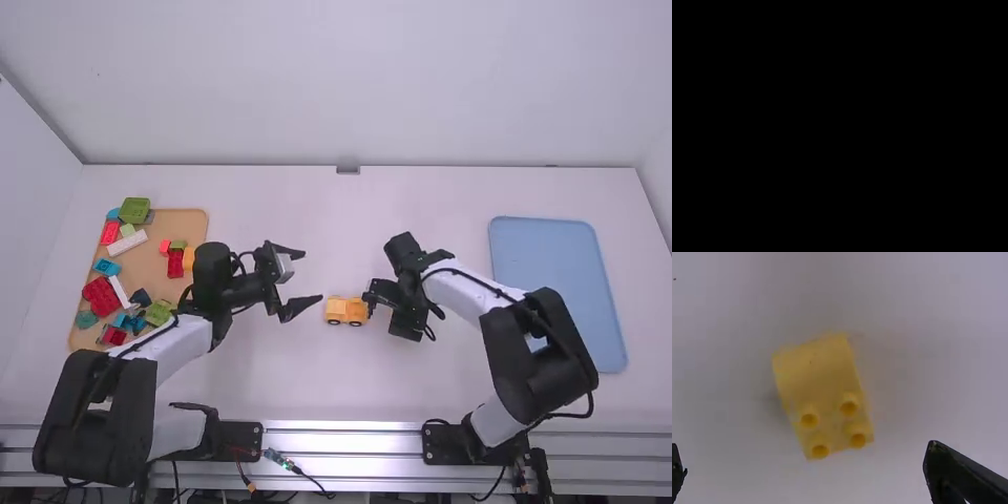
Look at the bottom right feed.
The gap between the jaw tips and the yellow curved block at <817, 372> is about 0.03 meters.
